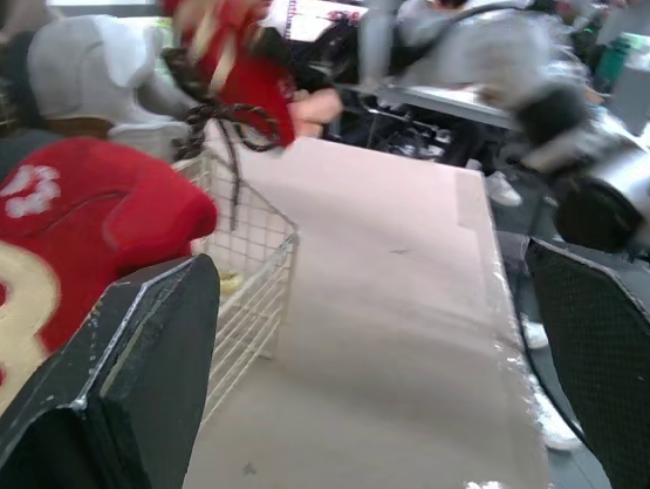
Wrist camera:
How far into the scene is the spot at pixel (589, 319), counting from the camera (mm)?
76

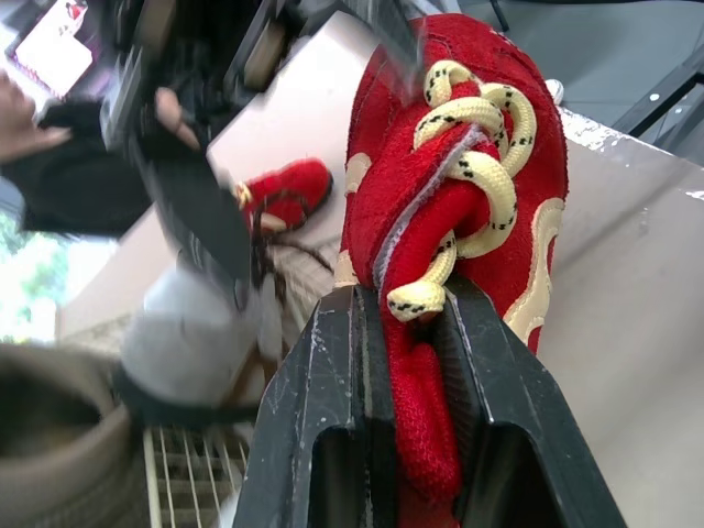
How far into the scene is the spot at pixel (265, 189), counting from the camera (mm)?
416

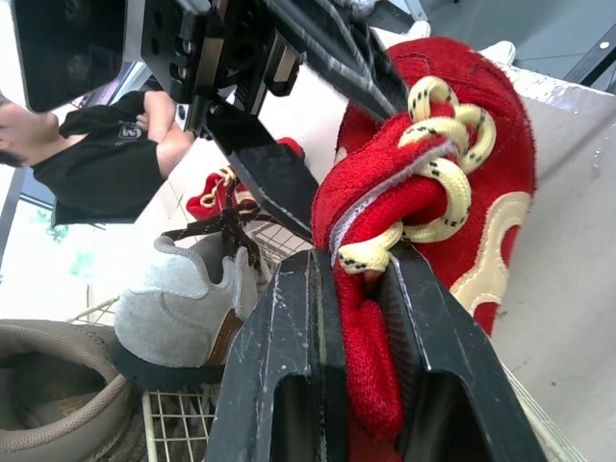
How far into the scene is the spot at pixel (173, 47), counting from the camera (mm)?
119

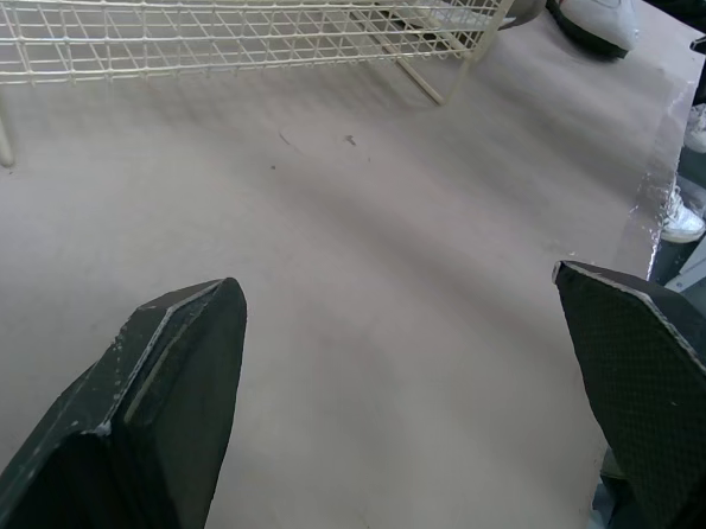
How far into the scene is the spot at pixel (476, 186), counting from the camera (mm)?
246

